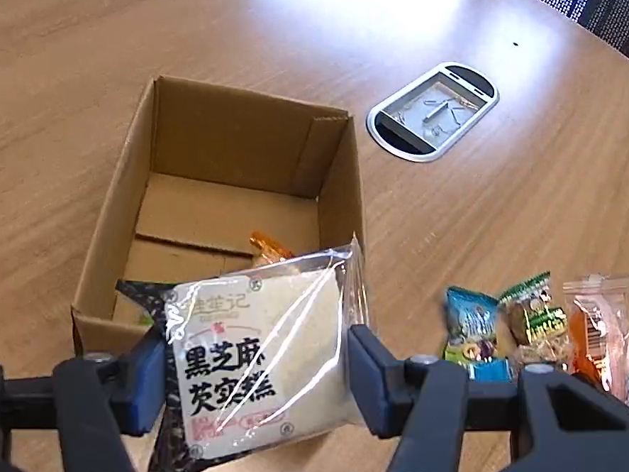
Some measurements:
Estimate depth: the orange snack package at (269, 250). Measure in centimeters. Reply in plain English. 36.2 centimeters.
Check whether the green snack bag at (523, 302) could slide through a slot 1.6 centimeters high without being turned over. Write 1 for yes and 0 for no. 0
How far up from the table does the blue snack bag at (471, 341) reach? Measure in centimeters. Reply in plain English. I'd say 1.8 centimeters.
